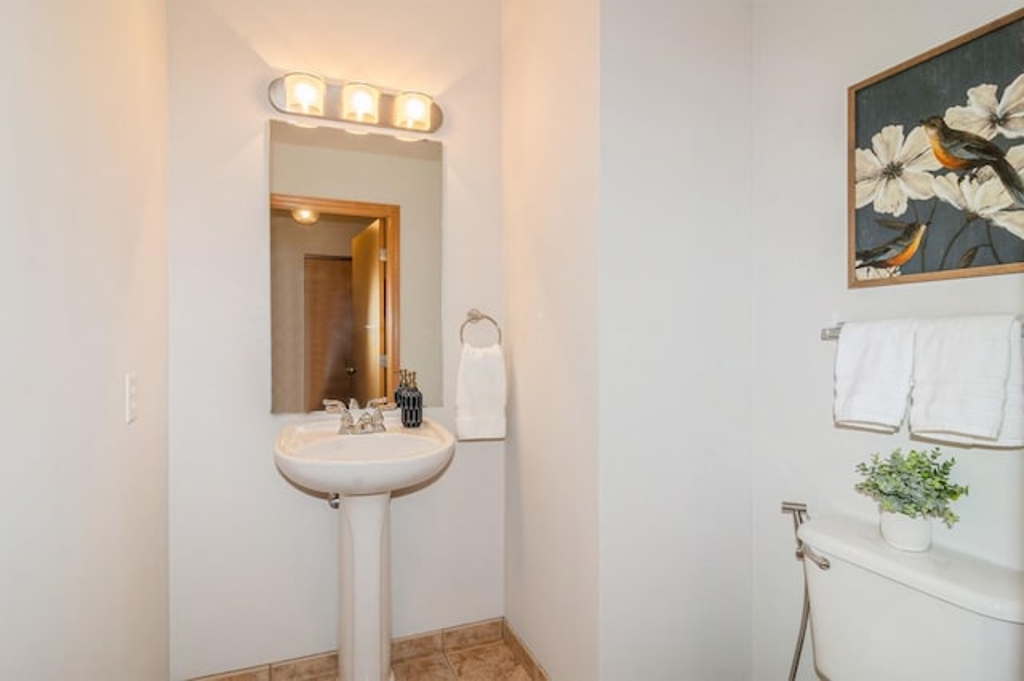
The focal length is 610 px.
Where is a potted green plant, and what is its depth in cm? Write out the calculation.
Pixel: (911, 494)
Edge pixels: (893, 451), (930, 544)
Apparent size = √((930 - 893)² + (544 - 451)²) = 100 px
Physical size ≈ 21.1 cm
Depth = focal length × physical size / apparent size = 610 × 21.1 / 100 = 128.7 cm
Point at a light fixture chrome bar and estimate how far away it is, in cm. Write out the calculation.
Pixel: (383, 107)
Edge pixels: (268, 95), (444, 119)
Apparent size = √((444 - 268)² + (119 - 95)²) = 178 px
Physical size ≈ 58.0 cm
Depth = focal length × physical size / apparent size = 610 × 58.0 / 178 = 198.8 cm
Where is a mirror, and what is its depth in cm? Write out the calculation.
Pixel: (354, 266)
Edge pixels: (351, 135), (360, 403)
Apparent size = √((360 - 351)² + (403 - 135)²) = 268 px
Physical size ≈ 90.6 cm
Depth = focal length × physical size / apparent size = 610 × 90.6 / 268 = 206.2 cm
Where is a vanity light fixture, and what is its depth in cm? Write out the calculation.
Pixel: (354, 103)
Edge pixels: (268, 88), (442, 117)
Apparent size = √((442 - 268)² + (117 - 88)²) = 176 px
Physical size ≈ 58.0 cm
Depth = focal length × physical size / apparent size = 610 × 58.0 / 176 = 201.0 cm
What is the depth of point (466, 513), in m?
2.178
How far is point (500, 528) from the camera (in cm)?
222.1
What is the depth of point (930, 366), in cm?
127.9
